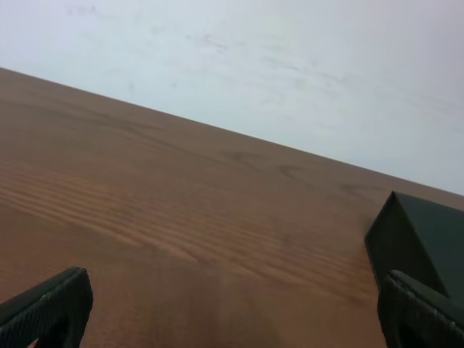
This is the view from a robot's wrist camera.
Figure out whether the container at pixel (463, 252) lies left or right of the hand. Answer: right
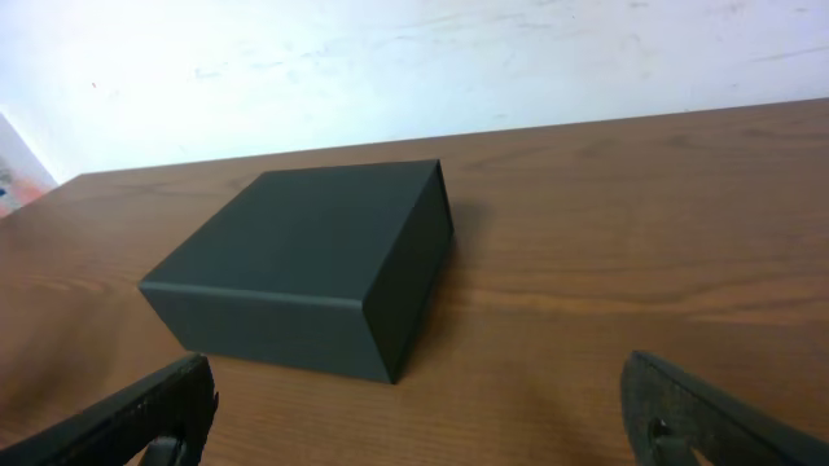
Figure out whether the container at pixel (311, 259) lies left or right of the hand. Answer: left
